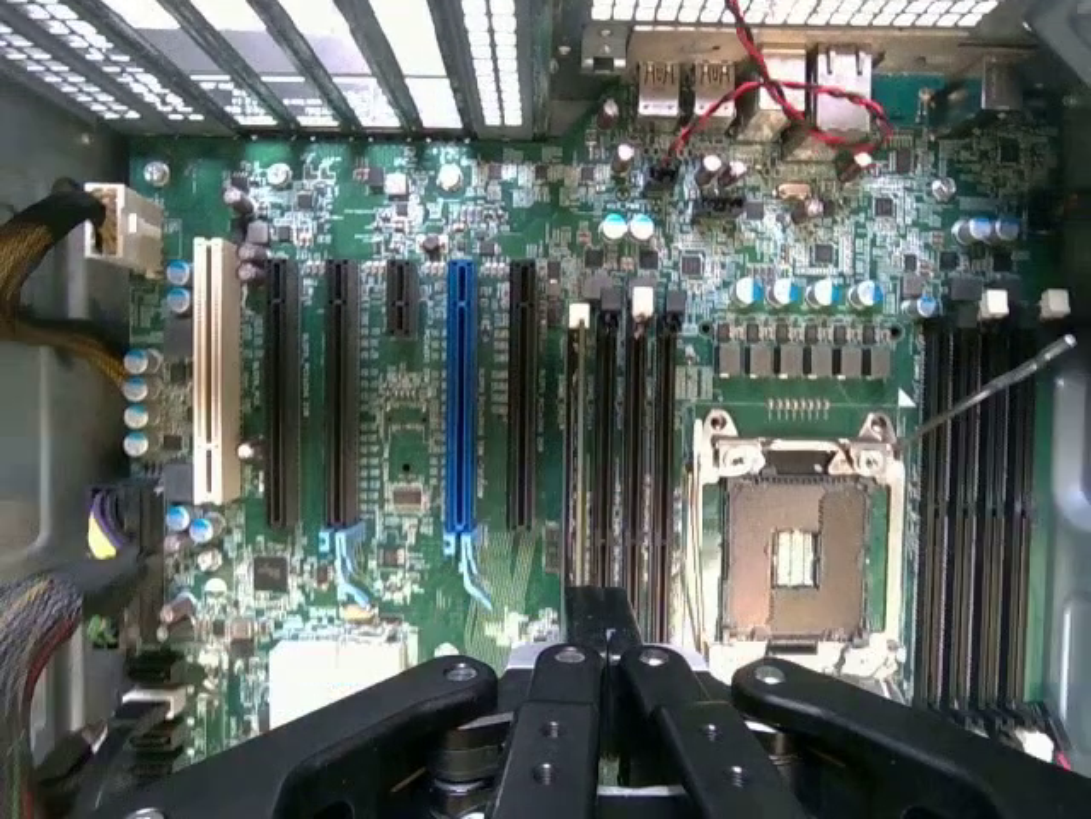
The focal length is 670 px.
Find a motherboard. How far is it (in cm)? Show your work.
Position in the image: (452, 383)
Opposite edges: (127, 448), (925, 378)
Size in the image = sqrt((925 - 127)^2 + (448 - 378)^2) = 801 px
Real size: about 27.4 cm
Distance from the camera = focal length * real size / size in the image = 670 * 27.4 / 801 = 22.9 cm
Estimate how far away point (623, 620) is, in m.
0.138
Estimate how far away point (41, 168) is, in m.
0.200
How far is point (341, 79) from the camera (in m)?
0.191
